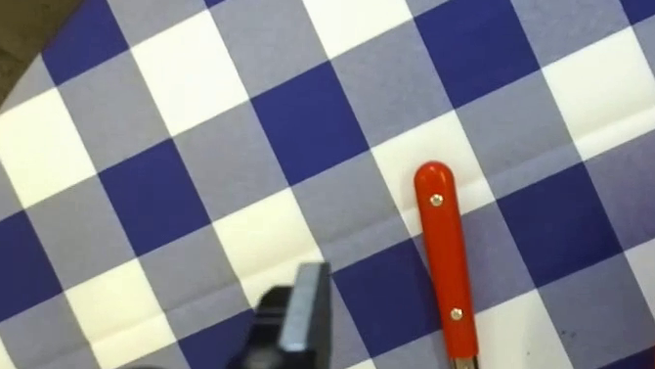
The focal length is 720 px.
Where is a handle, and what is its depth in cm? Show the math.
Position in the image: (433, 176)
Edges: (430, 161), (464, 357)
Size in pixels = √((464 − 430)² + (357 − 161)²) = 199 px
Physical size ≈ 8.6 cm
Distance from the camera = focal length × physical size / size in pixels = 720 × 8.6 / 199 = 31.1 cm
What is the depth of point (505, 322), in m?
0.318
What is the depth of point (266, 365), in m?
0.111
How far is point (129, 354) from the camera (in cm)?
34.2
